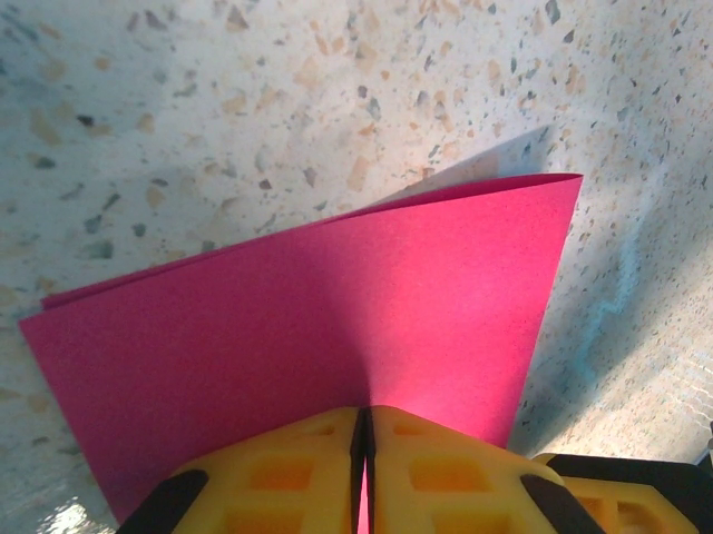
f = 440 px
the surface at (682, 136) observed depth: 128mm
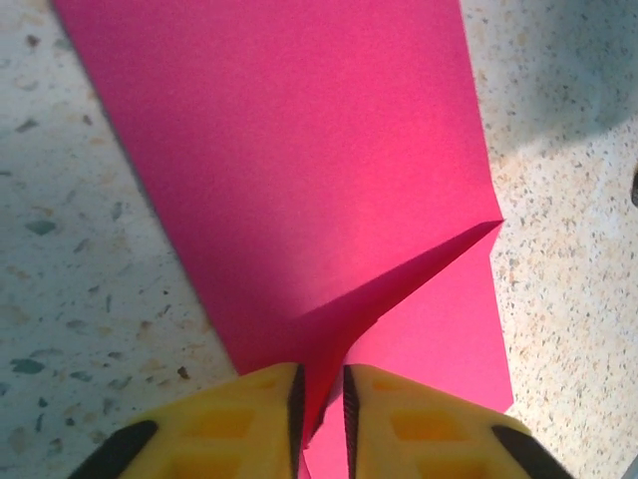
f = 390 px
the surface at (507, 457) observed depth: 53mm
